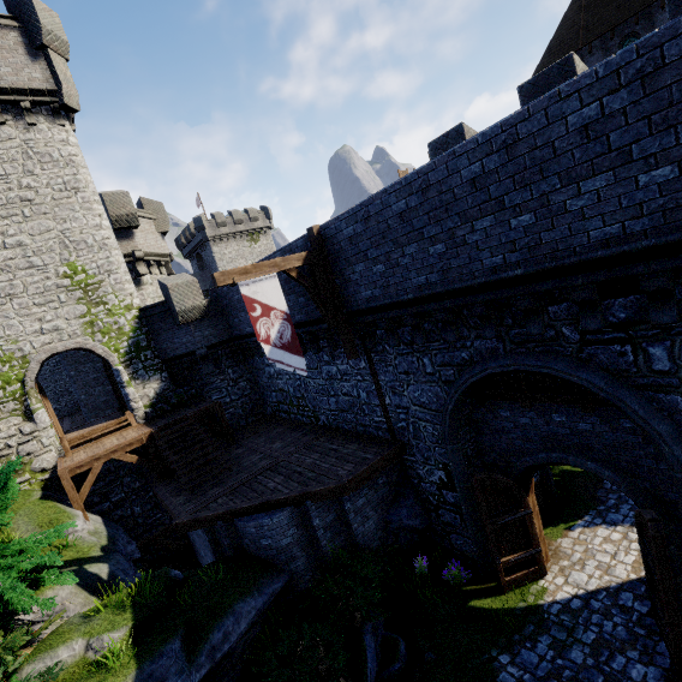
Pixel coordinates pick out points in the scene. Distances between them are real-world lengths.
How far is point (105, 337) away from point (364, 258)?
13045 mm

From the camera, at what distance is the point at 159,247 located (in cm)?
2384

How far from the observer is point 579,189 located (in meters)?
5.96

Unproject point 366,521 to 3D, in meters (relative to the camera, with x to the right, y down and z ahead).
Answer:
(0.79, 5.50, 11.50)

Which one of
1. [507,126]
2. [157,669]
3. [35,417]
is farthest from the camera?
[35,417]

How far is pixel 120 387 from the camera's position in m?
17.0

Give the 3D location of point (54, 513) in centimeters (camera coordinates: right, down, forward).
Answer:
(-968, 585, 1285)

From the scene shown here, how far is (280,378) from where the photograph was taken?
1738 cm

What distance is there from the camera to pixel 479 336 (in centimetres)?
871

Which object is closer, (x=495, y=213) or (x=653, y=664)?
(x=495, y=213)

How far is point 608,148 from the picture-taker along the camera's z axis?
554cm

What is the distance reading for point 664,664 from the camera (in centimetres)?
761

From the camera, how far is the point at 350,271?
10664 millimetres

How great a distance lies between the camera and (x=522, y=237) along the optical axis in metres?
6.82

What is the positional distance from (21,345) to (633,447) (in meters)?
20.1

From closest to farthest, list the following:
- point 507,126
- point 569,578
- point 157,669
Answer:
1. point 507,126
2. point 157,669
3. point 569,578

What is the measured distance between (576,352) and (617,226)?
243cm

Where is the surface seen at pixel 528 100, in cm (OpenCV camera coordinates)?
(476, -606, 988)

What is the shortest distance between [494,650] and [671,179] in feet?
33.1

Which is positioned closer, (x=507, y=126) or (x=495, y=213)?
(x=507, y=126)

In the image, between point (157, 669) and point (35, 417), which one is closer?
point (157, 669)

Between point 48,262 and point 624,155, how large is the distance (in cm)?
1913

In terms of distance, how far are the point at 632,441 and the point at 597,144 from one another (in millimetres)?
5843
